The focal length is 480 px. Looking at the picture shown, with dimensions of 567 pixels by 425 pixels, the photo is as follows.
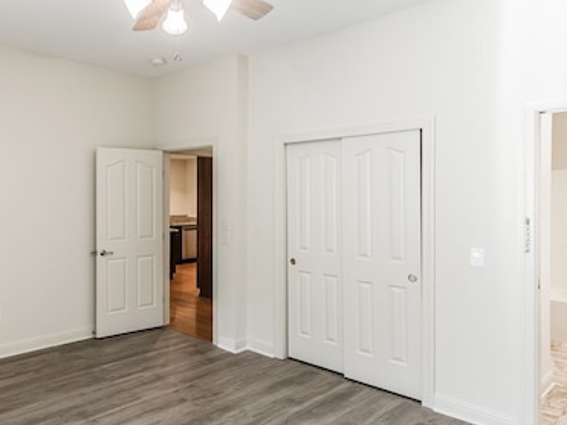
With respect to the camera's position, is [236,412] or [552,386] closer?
[236,412]

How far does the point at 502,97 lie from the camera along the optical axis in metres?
3.13

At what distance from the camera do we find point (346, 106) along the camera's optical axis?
3.92 m

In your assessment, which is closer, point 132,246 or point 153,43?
point 153,43

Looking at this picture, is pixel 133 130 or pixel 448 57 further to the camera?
pixel 133 130

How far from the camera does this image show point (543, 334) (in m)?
3.33

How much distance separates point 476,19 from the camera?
3.25m

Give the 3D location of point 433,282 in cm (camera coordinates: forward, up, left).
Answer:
(338, -50, -105)

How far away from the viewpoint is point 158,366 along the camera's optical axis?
410cm

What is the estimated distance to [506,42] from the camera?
123 inches

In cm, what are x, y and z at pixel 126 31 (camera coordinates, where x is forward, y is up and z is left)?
(400, 149, 131)

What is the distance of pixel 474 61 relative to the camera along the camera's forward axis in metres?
3.25

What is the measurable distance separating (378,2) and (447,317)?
88.0 inches

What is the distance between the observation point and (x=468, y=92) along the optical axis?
129 inches

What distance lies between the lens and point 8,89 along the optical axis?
4370 millimetres

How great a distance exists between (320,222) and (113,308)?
249 centimetres

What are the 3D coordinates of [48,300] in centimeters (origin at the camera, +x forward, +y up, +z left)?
(460, -89, 237)

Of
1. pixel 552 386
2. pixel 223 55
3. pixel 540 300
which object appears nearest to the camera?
pixel 540 300

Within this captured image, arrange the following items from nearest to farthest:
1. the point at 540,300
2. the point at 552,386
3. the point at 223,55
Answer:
the point at 540,300
the point at 552,386
the point at 223,55

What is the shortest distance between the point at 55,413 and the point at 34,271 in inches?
72.7

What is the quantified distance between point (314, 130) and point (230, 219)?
4.09ft

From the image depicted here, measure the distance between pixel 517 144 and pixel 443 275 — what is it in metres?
0.96

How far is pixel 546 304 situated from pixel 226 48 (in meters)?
3.35
